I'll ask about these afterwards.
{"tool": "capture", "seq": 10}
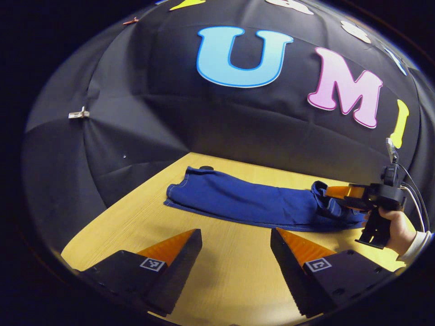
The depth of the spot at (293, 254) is 8.0 cm.
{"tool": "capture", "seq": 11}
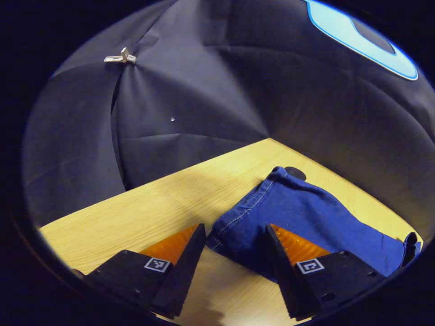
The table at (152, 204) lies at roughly 21.5 cm from the camera.
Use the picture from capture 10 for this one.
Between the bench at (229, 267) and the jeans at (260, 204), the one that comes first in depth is the bench.
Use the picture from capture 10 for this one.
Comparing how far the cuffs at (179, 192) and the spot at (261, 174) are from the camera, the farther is the spot at (261, 174).
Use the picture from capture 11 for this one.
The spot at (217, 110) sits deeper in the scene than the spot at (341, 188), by 13.5 cm.
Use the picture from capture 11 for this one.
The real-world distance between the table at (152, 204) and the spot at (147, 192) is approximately 3.0 cm.
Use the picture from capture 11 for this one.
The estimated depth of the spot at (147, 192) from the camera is 23.4 cm.
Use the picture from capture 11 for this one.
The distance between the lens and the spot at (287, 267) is 6.5 cm.
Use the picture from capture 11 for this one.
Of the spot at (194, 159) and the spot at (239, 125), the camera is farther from the spot at (194, 159).
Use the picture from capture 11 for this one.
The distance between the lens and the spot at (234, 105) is 38.2 cm.
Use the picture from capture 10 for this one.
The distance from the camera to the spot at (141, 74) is 43.7 cm.
